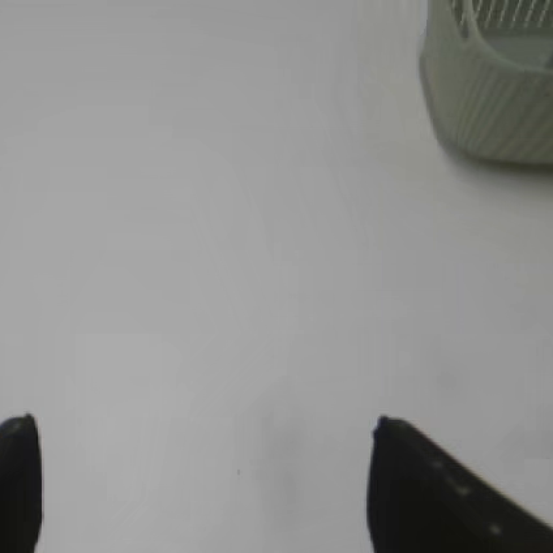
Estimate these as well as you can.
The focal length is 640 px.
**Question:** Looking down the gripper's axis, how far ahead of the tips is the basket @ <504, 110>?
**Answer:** For the fingertips to be even with the basket @ <504, 110>, the arm must advance 33.7 centimeters.

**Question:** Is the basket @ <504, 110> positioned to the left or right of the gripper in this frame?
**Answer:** To grasp the basket @ <504, 110>, the jaws have to slide right.

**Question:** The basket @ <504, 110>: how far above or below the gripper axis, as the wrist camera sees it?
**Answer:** In the gripper frame, the vertical correction needed to align with the basket @ <504, 110> is 3.5 centimeters up.

